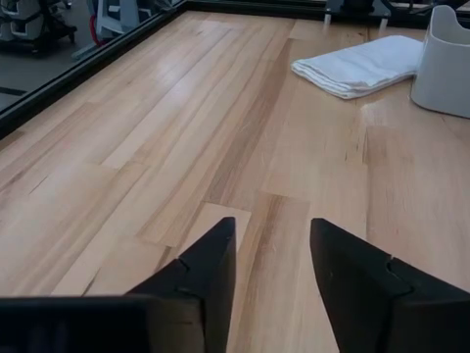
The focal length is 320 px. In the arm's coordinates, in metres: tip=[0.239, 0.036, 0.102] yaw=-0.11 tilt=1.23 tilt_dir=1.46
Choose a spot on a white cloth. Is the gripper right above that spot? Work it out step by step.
White cloth: pixel (352, 72)
Going straight down, the gripper lands: below the picture
Offset right in the picture ≈ 0.142 m
Offset up in the picture ≈ 0.366 m
Picture right, in the arm's axes = (cos(yaw), sin(yaw)) = (cos(-0.11), sin(-0.11)) = (0.994, -0.110)
Picture up, in the arm's axes = (-sin(yaw), cos(yaw)) = (0.110, 0.994)
Move = offset right * picture right + offset up * picture up = 0.142 * (0.994, -0.110) + 0.366 * (0.110, 0.994) = (0.181, 0.348) m
New position = tip + move = (0.239, 0.036) + (0.181, 0.348) = (0.420, 0.384) m
Distance to move = sqrt(0.181^2 + 0.348^2) = 0.392 m
Lined up (within 0.02 m)? 0.392 >= 0.02, so no
